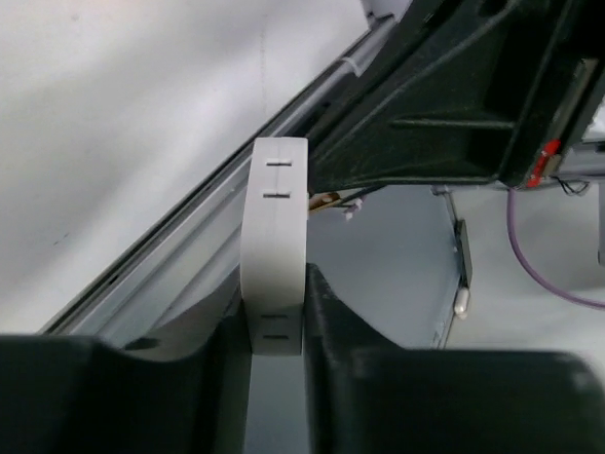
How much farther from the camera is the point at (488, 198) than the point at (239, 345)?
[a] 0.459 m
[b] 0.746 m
[b] 0.746 m
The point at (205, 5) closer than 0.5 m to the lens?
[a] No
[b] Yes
[b] Yes
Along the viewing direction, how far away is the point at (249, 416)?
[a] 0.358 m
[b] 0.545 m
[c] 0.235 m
[a] 0.358 m
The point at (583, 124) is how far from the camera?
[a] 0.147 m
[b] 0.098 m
[a] 0.147 m
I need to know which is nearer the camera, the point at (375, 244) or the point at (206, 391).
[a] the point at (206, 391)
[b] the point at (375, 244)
[a] the point at (206, 391)
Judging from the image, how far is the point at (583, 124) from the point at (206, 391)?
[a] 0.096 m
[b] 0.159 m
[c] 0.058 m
[b] 0.159 m
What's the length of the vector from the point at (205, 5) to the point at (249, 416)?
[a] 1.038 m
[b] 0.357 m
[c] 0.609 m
[b] 0.357 m
